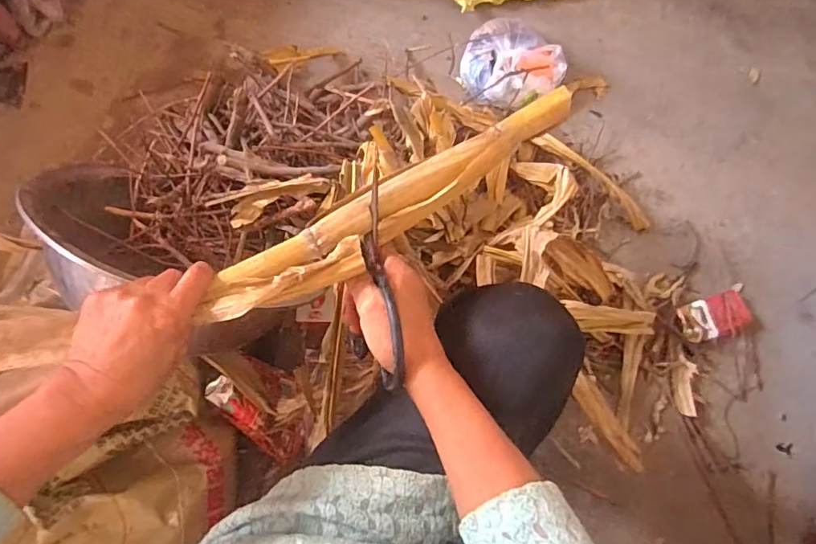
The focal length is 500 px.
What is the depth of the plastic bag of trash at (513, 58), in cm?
99.6
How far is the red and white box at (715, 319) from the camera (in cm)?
83.2
